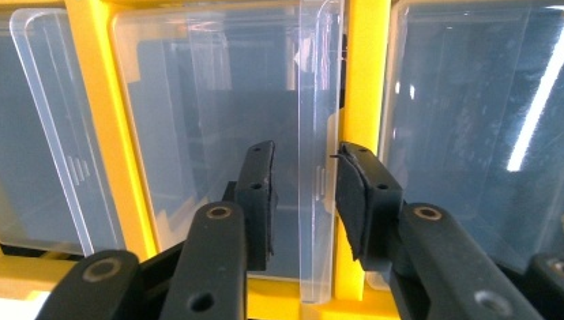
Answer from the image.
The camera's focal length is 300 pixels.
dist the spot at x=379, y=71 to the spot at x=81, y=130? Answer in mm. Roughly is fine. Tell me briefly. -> ~110mm
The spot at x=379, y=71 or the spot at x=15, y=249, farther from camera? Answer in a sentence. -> That's the spot at x=15, y=249.
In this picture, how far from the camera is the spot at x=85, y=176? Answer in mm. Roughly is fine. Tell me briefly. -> Estimated at 117mm.
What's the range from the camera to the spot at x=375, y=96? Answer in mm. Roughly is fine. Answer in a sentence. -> That's 97mm.
